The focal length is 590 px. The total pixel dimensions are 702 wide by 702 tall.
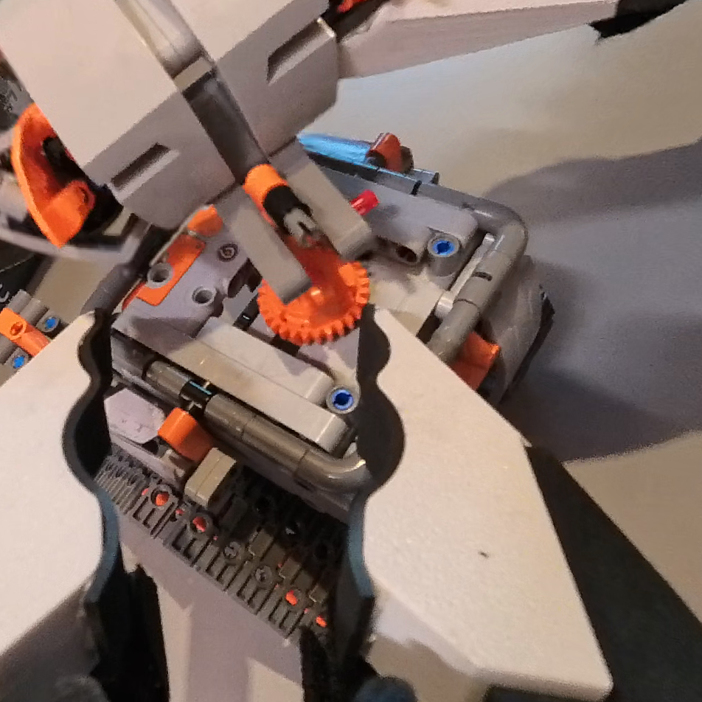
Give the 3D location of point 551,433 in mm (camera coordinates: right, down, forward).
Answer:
(75, 33, 254)

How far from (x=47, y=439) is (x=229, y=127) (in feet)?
0.249

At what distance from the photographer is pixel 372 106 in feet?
1.177

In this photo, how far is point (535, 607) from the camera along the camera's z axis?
0.072 meters

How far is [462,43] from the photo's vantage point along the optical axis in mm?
128

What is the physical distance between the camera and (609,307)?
281 mm

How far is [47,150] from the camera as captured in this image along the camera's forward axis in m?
0.117

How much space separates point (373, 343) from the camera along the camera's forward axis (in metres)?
0.123

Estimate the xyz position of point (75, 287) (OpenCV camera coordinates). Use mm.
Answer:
(-154, -35, 307)

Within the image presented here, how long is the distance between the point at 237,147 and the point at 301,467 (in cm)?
7.1

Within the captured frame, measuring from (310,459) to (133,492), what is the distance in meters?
0.079

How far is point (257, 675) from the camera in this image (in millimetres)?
211

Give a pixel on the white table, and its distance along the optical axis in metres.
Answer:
(678,140), 0.327 metres

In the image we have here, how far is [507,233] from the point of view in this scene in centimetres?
15.8
